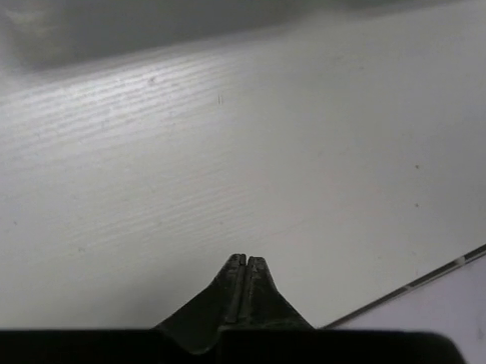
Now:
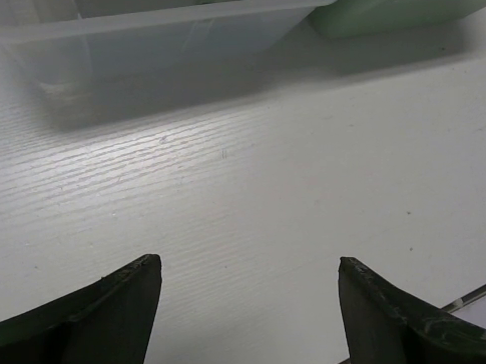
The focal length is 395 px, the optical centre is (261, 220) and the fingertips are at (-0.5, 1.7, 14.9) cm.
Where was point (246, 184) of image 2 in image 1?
[243, 133]
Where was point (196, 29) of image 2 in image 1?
out of view
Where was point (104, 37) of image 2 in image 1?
out of view
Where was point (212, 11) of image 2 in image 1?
out of view
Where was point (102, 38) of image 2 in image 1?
out of view
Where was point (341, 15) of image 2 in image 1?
out of view
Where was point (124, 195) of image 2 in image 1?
[109, 144]
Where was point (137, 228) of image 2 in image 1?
[125, 181]
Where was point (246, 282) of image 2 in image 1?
[242, 239]
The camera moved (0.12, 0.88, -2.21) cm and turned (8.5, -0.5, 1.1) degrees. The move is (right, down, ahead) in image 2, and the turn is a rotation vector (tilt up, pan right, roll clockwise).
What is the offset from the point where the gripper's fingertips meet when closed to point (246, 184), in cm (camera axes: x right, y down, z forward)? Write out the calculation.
Same point in image 1: (243, 133)
Lens distortion: small
With the camera's turn undone = (243, 133) rotated by (-8.5, 0.5, -1.1) degrees = (246, 193)
Parallax in y = 193 - 184 = 9 px, too small to triangulate
Depth ≈ 32.2 cm
Right of the camera = (x - centre x) × depth / focal length = (246 - 261) × 32.2 / 395 = -1.2 cm
Down from the camera = (y - centre y) × depth / focal length = (184 - 220) × 32.2 / 395 = -2.9 cm
Offset = (right, down, depth) - fingertips = (-1.2, -2.9, 32.2) - (-0.5, 1.7, 14.9) = (-0.7, -4.6, 17.3) cm
Would closing now pinch that exact spot? no
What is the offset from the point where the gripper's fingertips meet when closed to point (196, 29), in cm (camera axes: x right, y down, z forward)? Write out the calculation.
Same point in image 1: out of view, so can't triangulate
Depth ≈ 23.2 cm
Right of the camera ≈ -3.9 cm
Down from the camera ≈ -11.4 cm
Offset = (right, down, depth) - fingertips = (-3.9, -11.4, 23.2) - (-0.5, 1.7, 14.9) = (-3.4, -13.1, 8.3) cm
Would closing now pinch that exact spot? no
